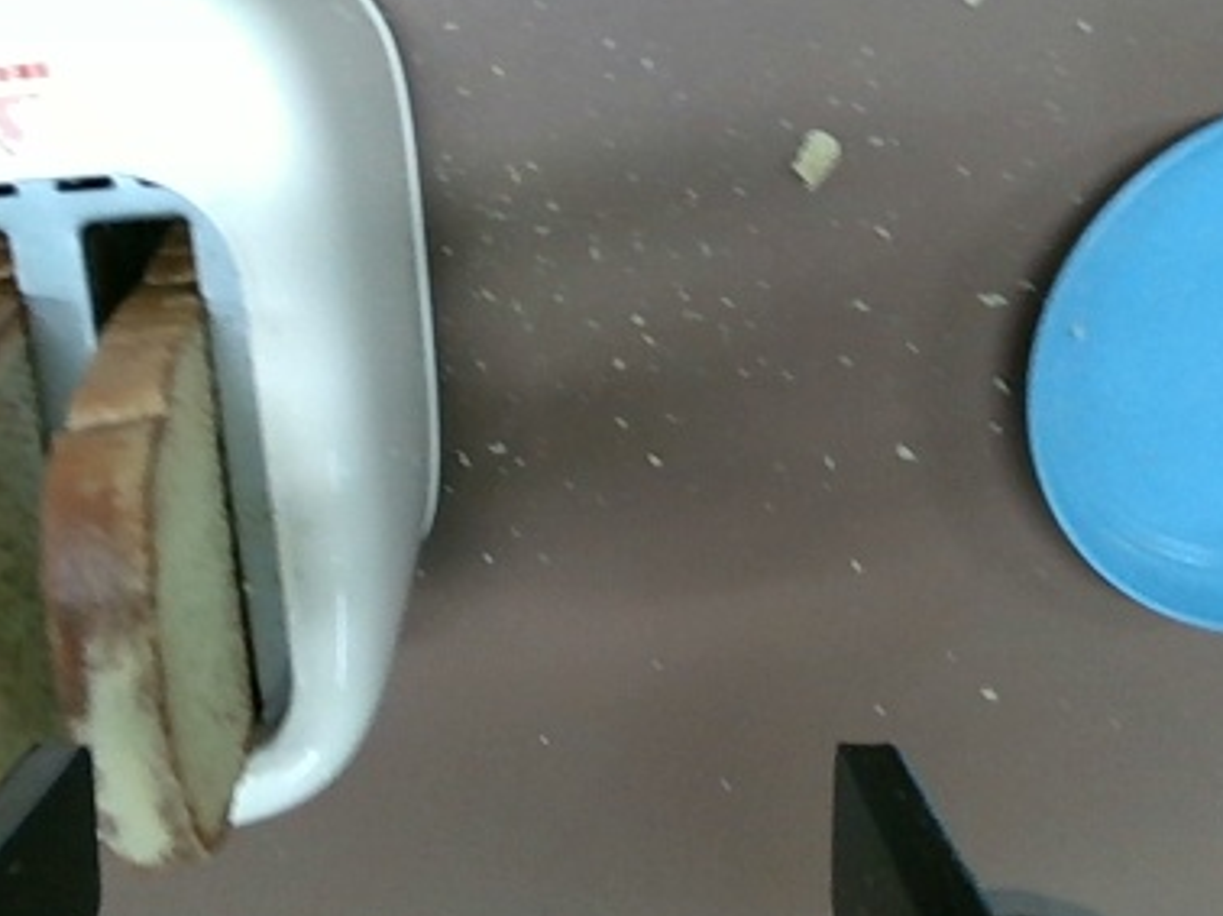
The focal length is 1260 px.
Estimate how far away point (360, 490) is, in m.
0.303
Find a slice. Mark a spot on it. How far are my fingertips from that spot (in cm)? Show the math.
Where the fingertips would meet: pixel (469, 773), depth ≈ 16.4 cm
Slice: pixel (137, 535), depth ≈ 22.1 cm
Forward = object depth - fingertip depth = 22.1 - 16.4 = 5.7 cm
Right of the fingertips ≈ -6.2 cm
Down from the fingertips ≈ -2.0 cm
Straight-line distance = sqrt(forward^2 + right^2 + down^2) = sqrt(5.7^2 + (-6.2)^2 + (-2.0)^2) = 8.7 cm
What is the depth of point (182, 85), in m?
0.269
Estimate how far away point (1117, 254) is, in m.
0.439
